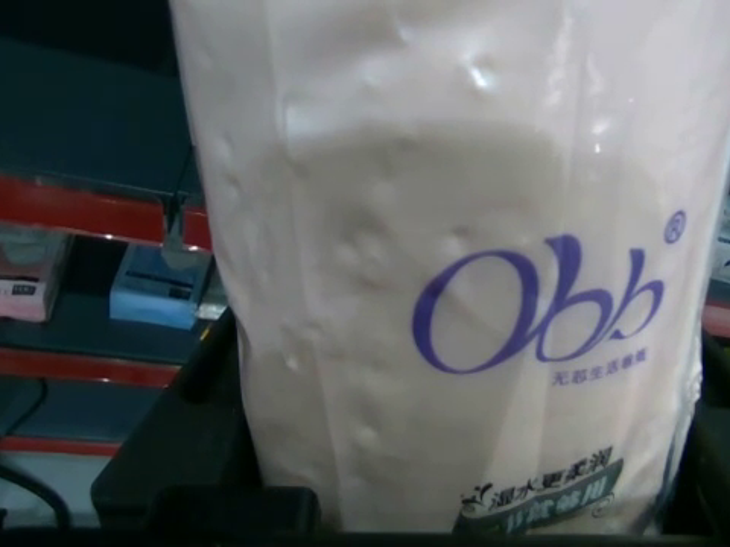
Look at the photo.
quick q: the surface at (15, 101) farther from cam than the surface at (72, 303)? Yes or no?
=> No
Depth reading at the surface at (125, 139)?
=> 43.3 cm or so.
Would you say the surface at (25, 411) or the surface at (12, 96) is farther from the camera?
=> Looks like the surface at (25, 411).
